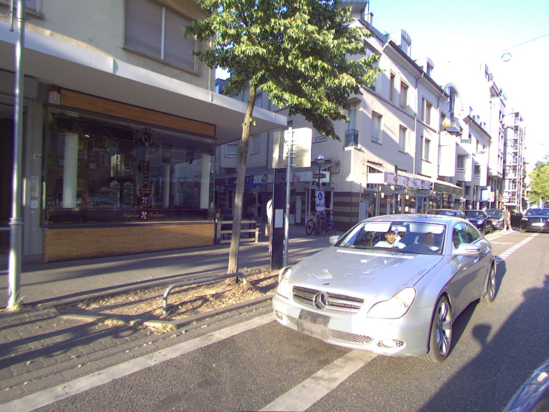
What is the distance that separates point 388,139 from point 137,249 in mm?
16323

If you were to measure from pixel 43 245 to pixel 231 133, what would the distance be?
670 cm

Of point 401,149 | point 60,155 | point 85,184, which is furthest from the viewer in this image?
point 401,149

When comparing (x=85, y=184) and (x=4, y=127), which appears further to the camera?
(x=85, y=184)

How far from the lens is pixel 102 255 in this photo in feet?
26.1

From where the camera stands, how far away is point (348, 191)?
57.6 ft

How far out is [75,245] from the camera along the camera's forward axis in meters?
7.58

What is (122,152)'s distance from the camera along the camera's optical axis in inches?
700

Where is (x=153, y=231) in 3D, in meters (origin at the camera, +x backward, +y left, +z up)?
(-9.01, 3.20, -0.65)

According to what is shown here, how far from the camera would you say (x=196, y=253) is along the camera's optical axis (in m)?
9.19

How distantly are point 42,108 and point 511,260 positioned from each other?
12.7 metres

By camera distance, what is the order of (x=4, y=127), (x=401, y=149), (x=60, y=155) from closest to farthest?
(x=4, y=127), (x=60, y=155), (x=401, y=149)

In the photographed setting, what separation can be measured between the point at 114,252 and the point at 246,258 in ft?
10.6

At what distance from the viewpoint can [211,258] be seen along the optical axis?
8618 millimetres

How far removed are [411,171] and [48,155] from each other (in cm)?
2128

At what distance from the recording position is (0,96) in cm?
652

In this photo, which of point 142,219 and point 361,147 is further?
point 361,147

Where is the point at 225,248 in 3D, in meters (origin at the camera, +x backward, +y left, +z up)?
(-10.18, 1.46, -1.21)

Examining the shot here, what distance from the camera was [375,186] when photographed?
1978 cm

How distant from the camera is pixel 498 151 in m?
45.0

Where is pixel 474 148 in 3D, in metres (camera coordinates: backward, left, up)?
(-33.29, -19.45, 5.35)

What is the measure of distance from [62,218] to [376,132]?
658 inches

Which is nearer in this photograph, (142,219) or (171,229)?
(142,219)
